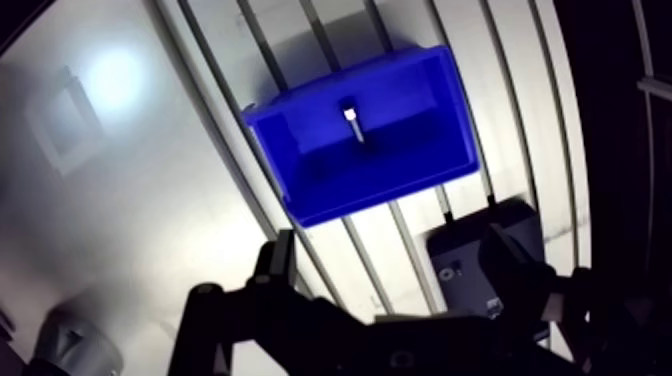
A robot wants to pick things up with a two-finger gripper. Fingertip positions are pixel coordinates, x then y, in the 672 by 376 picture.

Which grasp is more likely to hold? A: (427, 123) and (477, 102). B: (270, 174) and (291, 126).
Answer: A

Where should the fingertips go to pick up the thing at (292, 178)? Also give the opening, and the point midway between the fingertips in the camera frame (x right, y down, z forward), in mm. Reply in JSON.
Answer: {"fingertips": [[316, 60], [335, 107]], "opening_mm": 40, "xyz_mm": [3, -83, 289]}

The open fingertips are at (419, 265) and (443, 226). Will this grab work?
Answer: No

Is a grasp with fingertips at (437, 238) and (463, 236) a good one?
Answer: No

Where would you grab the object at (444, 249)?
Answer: [[418, 250], [480, 222]]

